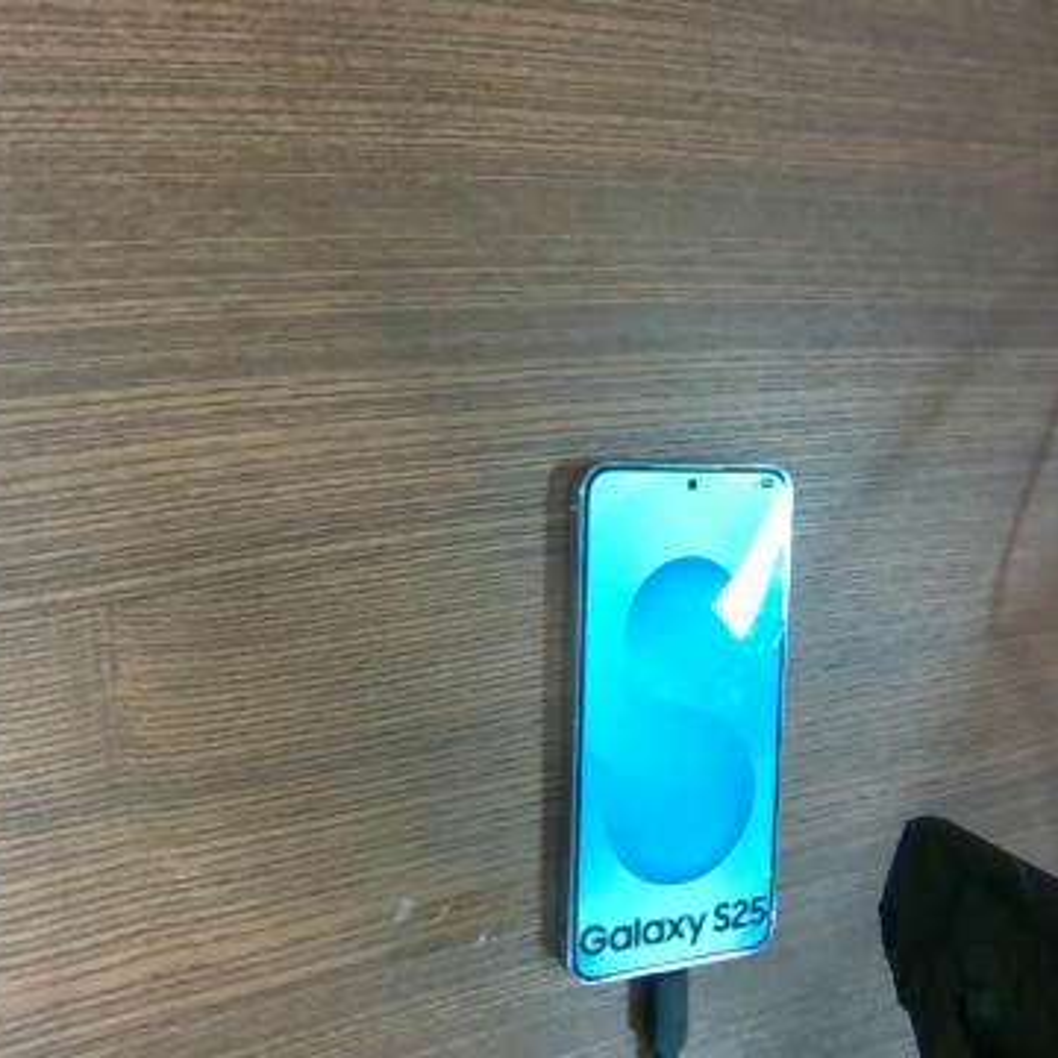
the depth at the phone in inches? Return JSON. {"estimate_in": 10.5}
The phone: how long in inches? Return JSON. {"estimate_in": 5.7}
